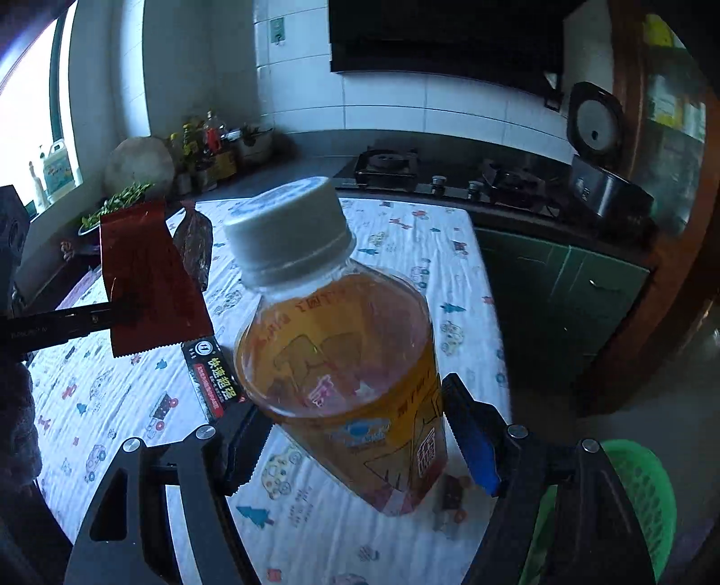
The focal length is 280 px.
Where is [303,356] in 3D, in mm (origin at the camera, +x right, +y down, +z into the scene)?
(-14, 13, 69)

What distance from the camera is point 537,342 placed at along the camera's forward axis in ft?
2.719

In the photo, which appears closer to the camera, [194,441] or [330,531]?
[194,441]

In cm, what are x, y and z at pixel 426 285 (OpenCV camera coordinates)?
(9.0, -2.7, 36.4)

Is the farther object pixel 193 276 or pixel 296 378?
pixel 193 276

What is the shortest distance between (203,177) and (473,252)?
0.919m

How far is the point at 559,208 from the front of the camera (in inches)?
27.03

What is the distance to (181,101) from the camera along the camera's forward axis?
29.04 inches

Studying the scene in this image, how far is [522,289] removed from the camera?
0.712 metres

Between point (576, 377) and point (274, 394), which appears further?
point (576, 377)

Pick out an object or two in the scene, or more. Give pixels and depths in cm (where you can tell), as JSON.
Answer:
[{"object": "green basket", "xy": [648, 495]}, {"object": "capped drink bottle", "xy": [342, 360], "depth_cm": 6.7}]

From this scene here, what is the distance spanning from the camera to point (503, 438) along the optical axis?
69 millimetres

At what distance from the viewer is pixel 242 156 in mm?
900

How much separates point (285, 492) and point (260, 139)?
1131 millimetres

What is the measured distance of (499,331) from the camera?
29.9 cm

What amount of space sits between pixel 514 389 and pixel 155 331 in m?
1.232

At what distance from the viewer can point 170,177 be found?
711 mm

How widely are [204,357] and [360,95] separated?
110.1cm
